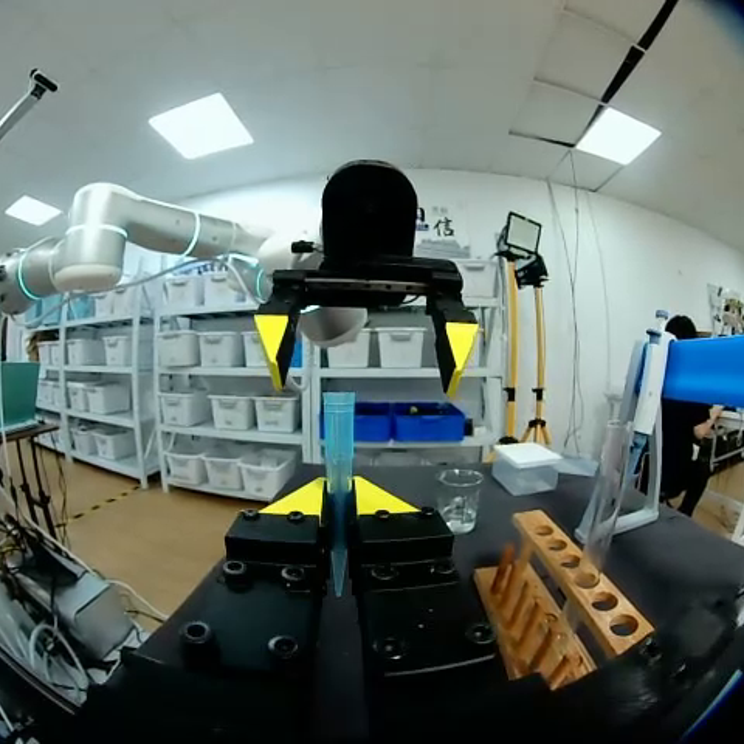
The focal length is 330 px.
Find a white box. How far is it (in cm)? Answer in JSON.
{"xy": [402, 344], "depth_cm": 187.2}
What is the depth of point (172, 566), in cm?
122.8
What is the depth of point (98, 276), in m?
0.418
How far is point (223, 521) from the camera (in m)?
1.779
